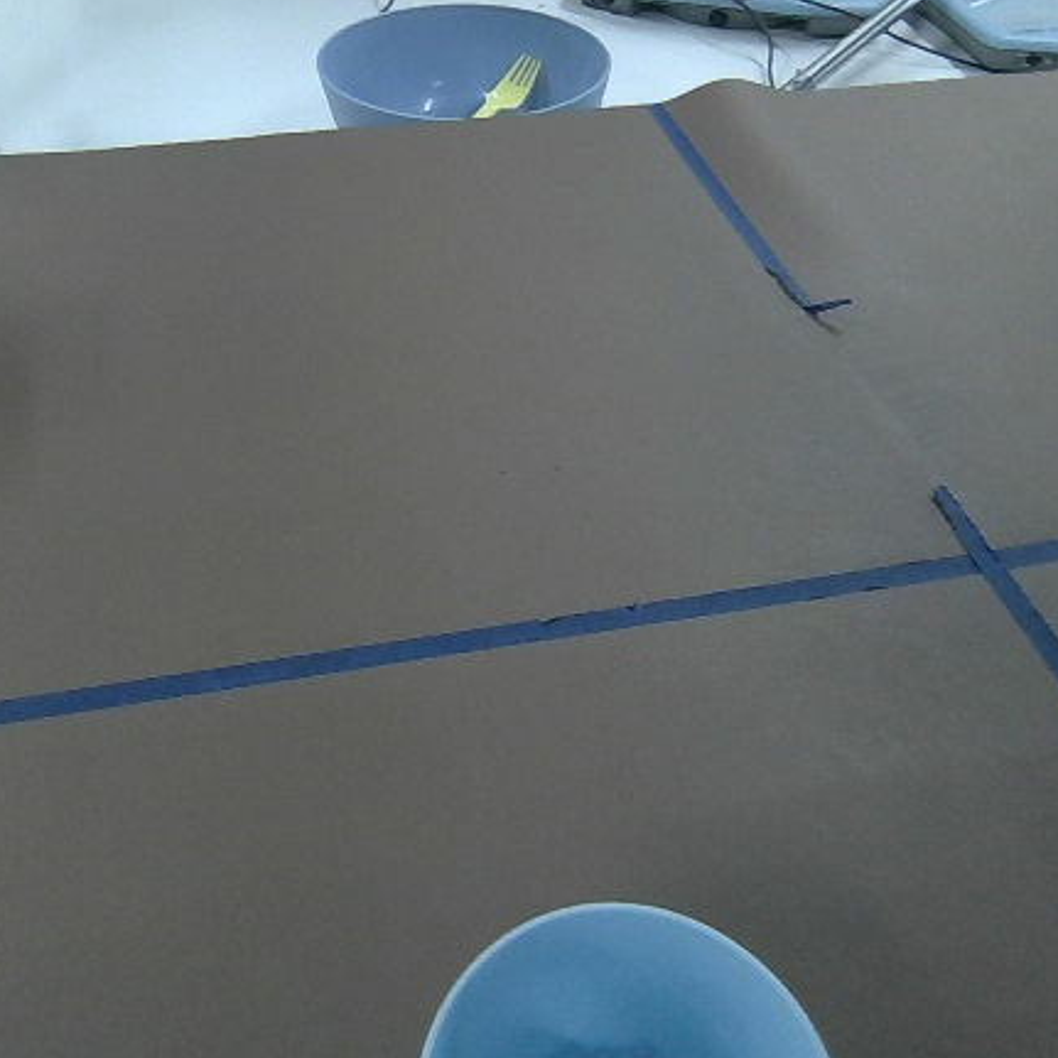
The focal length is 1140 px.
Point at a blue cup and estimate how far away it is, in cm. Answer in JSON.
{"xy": [602, 1000], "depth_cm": 24.2}
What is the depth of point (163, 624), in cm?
39.2
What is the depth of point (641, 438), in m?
0.469
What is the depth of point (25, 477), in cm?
44.7
